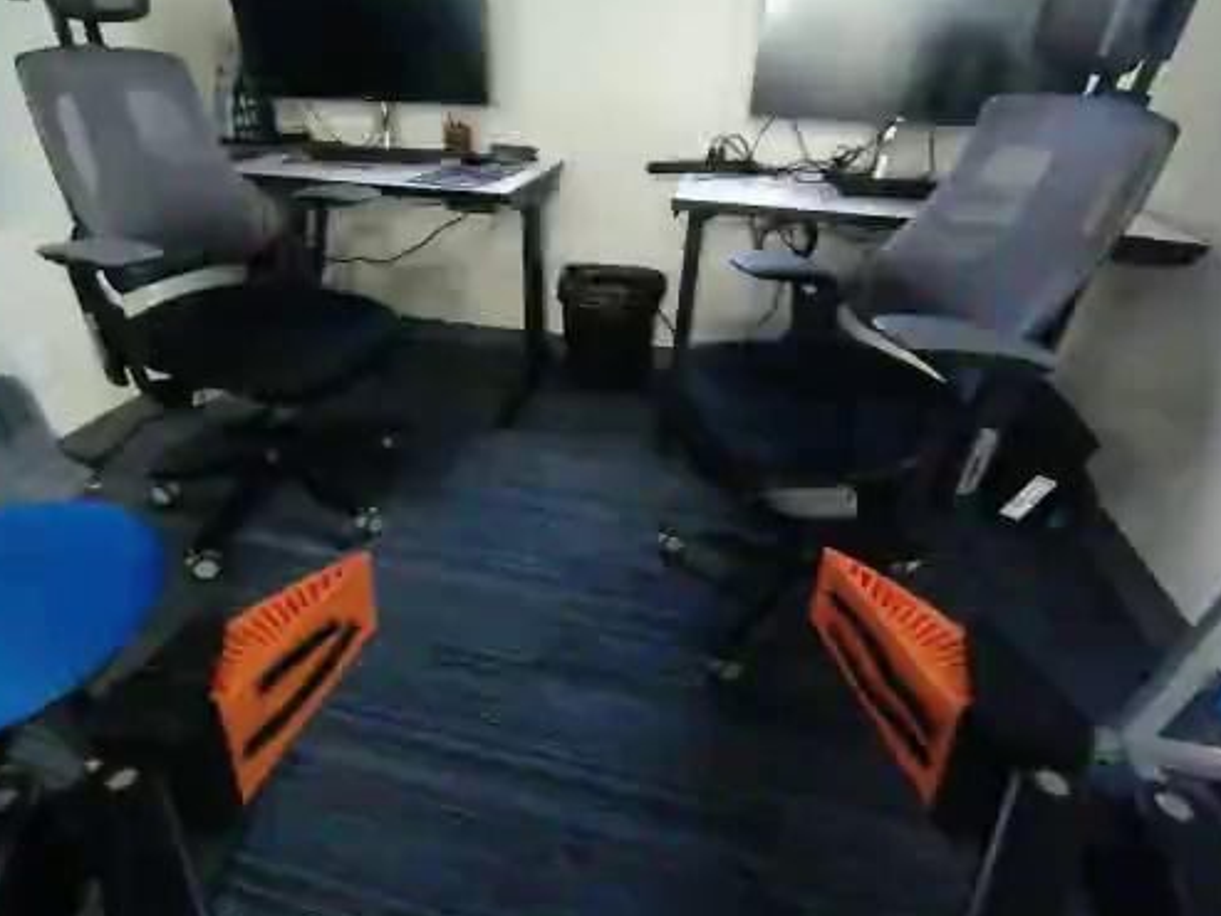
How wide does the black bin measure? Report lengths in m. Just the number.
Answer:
0.32
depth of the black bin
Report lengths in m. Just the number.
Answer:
2.03
